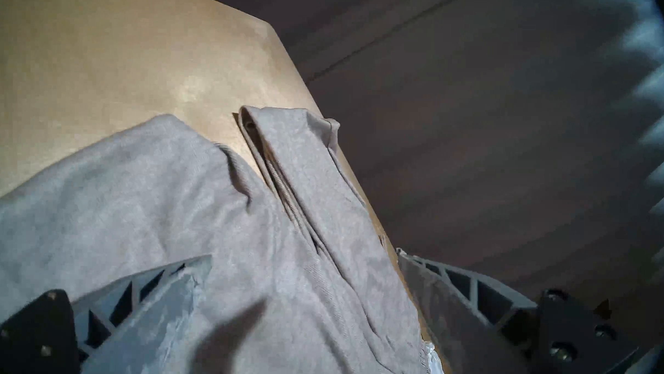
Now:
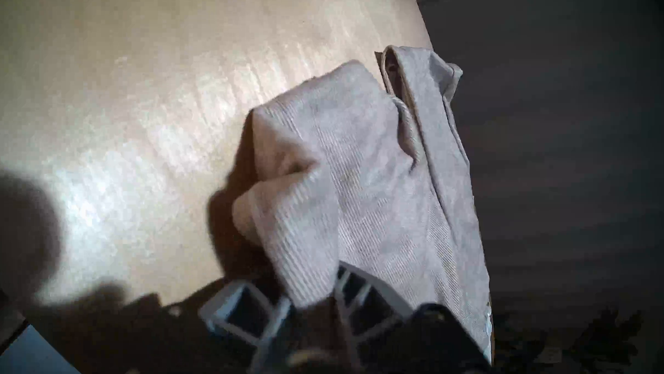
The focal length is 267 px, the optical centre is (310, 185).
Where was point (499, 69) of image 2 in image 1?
[396, 120]
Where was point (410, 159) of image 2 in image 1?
[244, 198]
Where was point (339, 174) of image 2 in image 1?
[150, 214]
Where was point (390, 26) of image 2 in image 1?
[256, 91]
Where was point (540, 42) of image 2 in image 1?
[428, 89]
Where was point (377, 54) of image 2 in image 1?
[234, 114]
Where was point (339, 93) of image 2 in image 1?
[143, 142]
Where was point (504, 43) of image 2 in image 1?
[396, 97]
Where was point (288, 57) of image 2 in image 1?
[112, 120]
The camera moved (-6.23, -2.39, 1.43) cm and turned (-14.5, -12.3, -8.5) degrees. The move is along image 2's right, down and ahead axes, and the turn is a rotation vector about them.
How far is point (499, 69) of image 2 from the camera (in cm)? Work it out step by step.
In image 1: (396, 120)
Lens distortion: too large to triangulate
Estimated depth ≈ 83.9 cm
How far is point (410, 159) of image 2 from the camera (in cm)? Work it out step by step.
In image 1: (244, 198)
Lens distortion: small
With the camera's turn undone = (244, 198) rotated by (14.5, 12.3, 8.5) degrees = (306, 125)
Shift in x = 306 − 410 = -104 px
Pixels from centre = 306 − 310 = -4 px
Depth = (focal length × move right − pixels from centre × move ahead) / shift = (267 × (-6.23) − (-4) × 1.43) / (-104) = (-1663.41 − (-5.72)) / (-104) = -1657.69 / (-104) = 15.9 cm
